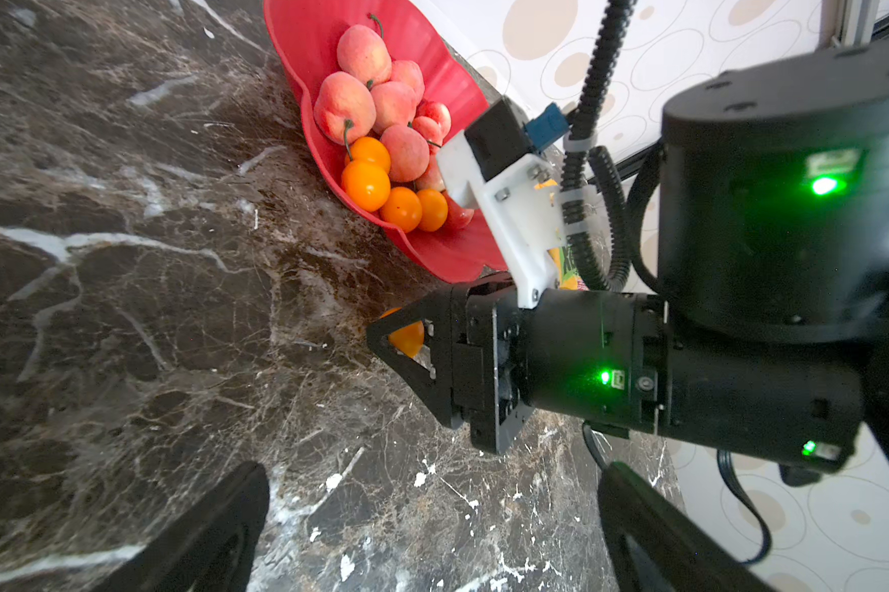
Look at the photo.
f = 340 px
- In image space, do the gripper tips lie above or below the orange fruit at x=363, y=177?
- The gripper tips appear below the orange fruit at x=363, y=177 in the camera image.
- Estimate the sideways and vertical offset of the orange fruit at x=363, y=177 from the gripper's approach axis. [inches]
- In the gripper's own frame, pointing the fingers straight at the orange fruit at x=363, y=177 calls for a shift of 1.7 inches to the left and 1.9 inches up.
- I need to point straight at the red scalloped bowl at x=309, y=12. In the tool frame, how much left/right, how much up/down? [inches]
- In the end effector's frame, pointing the fingers straight at the red scalloped bowl at x=309, y=12 calls for a shift of 3.2 inches to the left and 5.4 inches up.
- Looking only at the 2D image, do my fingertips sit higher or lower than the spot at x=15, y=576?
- In the 2D image, the fingertips appear higher than the spot at x=15, y=576.
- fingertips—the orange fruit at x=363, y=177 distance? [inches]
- The orange fruit at x=363, y=177 sits 6.9 inches from the gripper's fingertips.
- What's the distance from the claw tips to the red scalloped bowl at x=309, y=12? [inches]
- The straight-line distance between the gripper tips and the red scalloped bowl at x=309, y=12 is 10.6 inches.
